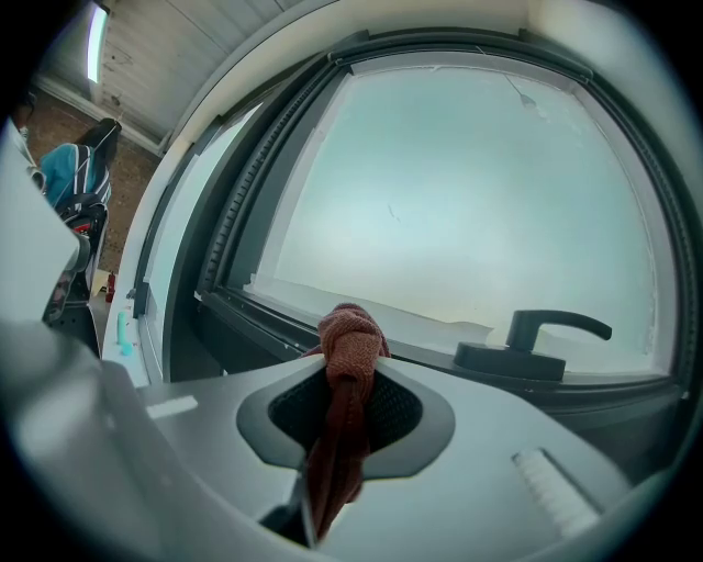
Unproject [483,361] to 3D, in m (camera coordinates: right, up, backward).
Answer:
(0.109, -0.071, -0.108)

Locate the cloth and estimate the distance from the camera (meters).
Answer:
(349, 343), 0.087 meters

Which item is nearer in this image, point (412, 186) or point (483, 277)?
point (483, 277)

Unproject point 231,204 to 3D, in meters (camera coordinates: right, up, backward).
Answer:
(-0.194, 0.115, -0.220)

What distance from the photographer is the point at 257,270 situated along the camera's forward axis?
28.2 centimetres

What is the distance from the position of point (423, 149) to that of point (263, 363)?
14.21 inches

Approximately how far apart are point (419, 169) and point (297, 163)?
252 mm

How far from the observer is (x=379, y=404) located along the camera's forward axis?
77mm

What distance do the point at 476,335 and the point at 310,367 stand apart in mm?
154

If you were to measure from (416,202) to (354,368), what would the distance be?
206 mm

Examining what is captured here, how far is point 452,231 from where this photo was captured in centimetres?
17.7

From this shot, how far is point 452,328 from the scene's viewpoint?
0.151m

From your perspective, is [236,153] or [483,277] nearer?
[483,277]

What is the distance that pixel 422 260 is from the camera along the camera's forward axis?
0.183 m

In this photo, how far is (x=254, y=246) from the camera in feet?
0.881

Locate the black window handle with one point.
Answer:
(523, 332)

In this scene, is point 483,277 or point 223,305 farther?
point 223,305

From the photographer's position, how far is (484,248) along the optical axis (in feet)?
0.520

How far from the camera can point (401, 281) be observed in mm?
187
